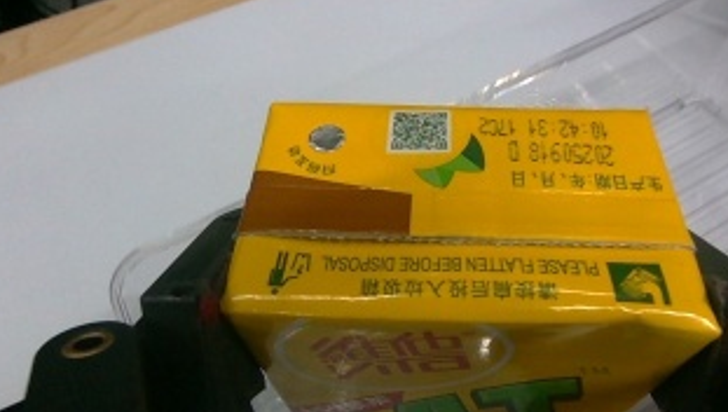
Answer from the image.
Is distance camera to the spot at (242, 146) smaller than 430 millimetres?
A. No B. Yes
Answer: B
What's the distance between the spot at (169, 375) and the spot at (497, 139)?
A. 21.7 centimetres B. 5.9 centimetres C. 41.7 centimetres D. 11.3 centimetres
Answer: B
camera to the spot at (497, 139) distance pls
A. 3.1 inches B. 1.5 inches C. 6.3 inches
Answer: A
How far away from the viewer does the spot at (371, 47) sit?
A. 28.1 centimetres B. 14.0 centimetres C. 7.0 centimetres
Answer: A
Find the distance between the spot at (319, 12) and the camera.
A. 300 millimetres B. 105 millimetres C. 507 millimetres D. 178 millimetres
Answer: A
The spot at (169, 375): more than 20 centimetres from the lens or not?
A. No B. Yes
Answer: A
